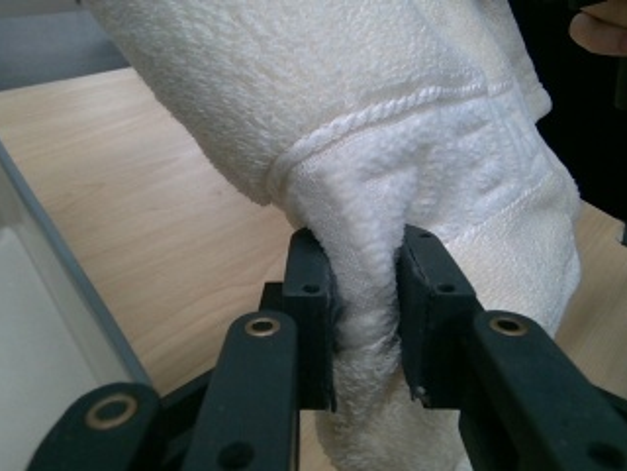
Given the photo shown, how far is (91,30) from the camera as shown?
185.6 cm

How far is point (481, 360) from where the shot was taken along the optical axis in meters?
0.07

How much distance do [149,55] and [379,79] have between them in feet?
0.16

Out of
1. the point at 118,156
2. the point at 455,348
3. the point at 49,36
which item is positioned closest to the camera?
the point at 455,348

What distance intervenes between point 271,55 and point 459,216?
0.225 feet

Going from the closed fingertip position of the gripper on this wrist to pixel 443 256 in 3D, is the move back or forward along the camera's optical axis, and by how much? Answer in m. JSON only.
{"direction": "back", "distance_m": 0.026}

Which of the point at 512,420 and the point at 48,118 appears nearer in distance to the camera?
the point at 512,420

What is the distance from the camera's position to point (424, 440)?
0.315 ft

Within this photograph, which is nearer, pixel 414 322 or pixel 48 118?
pixel 414 322

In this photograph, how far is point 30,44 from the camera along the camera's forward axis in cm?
168.1

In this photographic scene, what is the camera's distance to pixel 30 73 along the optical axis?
60.13 inches

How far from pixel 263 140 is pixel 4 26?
225.0cm

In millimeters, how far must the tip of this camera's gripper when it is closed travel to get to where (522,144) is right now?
81

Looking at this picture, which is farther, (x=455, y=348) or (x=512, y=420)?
(x=455, y=348)

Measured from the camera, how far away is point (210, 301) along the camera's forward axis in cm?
29.1

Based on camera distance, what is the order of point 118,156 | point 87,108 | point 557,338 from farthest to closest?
point 87,108 → point 118,156 → point 557,338

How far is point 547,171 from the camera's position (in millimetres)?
158

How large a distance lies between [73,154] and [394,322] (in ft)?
1.25

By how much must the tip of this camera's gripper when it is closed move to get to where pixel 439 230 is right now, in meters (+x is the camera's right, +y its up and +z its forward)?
(0.024, 0.009, 0.002)

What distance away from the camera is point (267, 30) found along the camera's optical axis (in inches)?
3.32

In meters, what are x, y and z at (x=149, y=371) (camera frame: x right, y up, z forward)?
(-0.096, -0.080, 0.249)

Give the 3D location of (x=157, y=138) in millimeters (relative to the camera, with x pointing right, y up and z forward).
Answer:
(-151, 95, 415)

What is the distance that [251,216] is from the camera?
1.166 feet

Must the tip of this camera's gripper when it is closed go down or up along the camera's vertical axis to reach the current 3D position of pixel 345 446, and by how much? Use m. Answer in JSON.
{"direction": "down", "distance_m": 0.040}

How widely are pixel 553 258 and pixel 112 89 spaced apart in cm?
47.3

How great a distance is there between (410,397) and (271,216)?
28.1cm

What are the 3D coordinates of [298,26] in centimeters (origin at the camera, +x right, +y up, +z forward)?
(-0.3, 4.3, 8.7)
